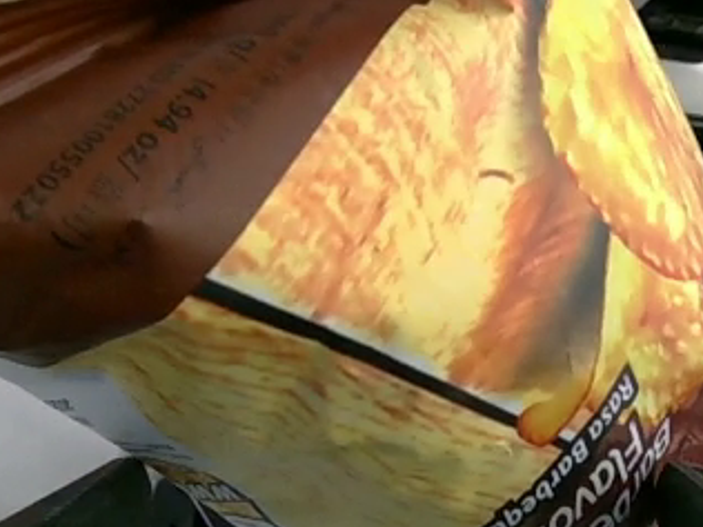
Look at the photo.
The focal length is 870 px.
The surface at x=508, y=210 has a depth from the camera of 4.6 inches.
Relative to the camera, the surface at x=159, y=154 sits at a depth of 3.8 inches.
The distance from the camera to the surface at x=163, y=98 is 4.0 inches.
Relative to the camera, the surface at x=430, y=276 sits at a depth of 4.3 inches.
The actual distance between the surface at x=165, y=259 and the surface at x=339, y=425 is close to 1.2 inches.
